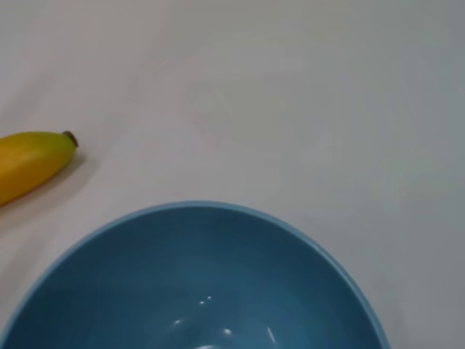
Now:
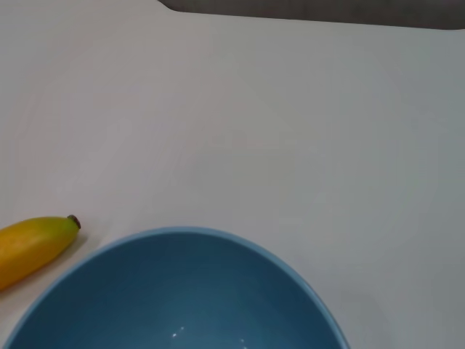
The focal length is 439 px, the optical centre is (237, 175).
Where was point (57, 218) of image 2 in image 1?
[51, 134]
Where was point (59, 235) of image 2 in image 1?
[54, 153]
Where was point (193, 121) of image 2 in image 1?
[205, 31]
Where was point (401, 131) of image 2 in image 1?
[447, 51]
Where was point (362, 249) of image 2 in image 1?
[398, 183]
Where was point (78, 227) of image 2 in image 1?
[75, 145]
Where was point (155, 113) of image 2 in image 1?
[160, 20]
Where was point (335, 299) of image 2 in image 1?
[365, 236]
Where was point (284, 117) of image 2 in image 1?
[311, 30]
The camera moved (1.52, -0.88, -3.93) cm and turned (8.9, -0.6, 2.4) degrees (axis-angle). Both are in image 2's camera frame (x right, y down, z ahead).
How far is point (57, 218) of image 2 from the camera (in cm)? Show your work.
Match in image 1: (51, 134)
Lens distortion: small
Without the rotation = (51, 134) rotated by (-8.9, 0.6, -2.4) degrees = (56, 210)
Disparity in y = 210 - 218 = -8 px, too small to triangulate
Estimated depth ≈ 33.7 cm
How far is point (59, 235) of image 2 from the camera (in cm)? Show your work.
Match in image 1: (54, 153)
Lens distortion: small
Without the rotation = (54, 153) rotated by (-8.9, 0.6, -2.4) degrees = (59, 229)
Disparity in y = 229 - 235 = -6 px, too small to triangulate
Estimated depth ≈ 32.6 cm
